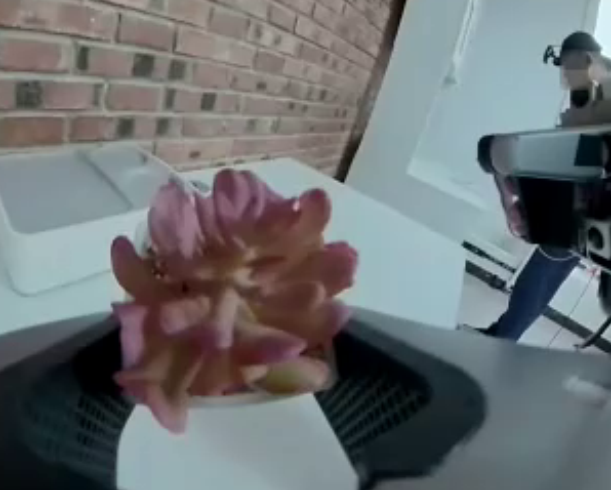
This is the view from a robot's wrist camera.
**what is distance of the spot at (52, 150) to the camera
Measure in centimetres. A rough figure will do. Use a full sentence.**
In camera coordinates, the spot at (52, 150) has a depth of 36 cm.

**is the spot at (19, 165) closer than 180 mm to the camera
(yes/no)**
No

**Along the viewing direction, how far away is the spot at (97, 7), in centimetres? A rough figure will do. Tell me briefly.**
The spot at (97, 7) is at a depth of 29 cm.

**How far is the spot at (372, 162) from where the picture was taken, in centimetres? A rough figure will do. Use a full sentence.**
The distance between the lens and the spot at (372, 162) is 139 cm.

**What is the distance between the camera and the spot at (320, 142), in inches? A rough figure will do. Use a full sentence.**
Along the camera's viewing axis, the spot at (320, 142) is 47 in out.

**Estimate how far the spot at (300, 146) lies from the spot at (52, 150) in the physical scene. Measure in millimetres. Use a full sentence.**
The segment joining the spot at (52, 150) and the spot at (300, 146) has a length of 826 mm.

